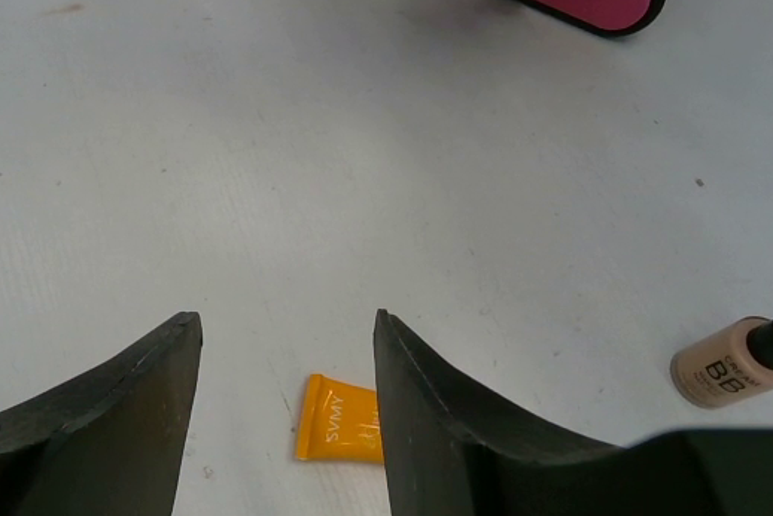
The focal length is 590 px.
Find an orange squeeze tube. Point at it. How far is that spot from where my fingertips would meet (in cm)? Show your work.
Where the fingertips would meet: pixel (285, 329), depth ≈ 14.9 cm
Orange squeeze tube: pixel (341, 415), depth ≈ 29.9 cm
Ahead = object depth − fingertip depth = 29.9 − 14.9 = 15.0 cm
Right of the fingertips ≈ 2.3 cm
Down from the fingertips ≈ 6.1 cm
Straight-line distance = √(ahead² + right² + down²) = √(15.0² + 2.3² + 6.1²) = 16.4 cm
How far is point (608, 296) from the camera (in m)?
0.36
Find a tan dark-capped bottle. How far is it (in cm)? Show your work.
Position in the image: (735, 366)
Opposite edges: (722, 329), (745, 397)
Size in the image = √((745 − 722)² + (397 − 329)²) = 72 px
Physical size ≈ 3.7 cm
Depth = focal length × physical size ÷ size in the image = 590 × 3.7 ÷ 72 = 30.3 cm
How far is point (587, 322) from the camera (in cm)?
34.8
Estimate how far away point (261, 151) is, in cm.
39.1
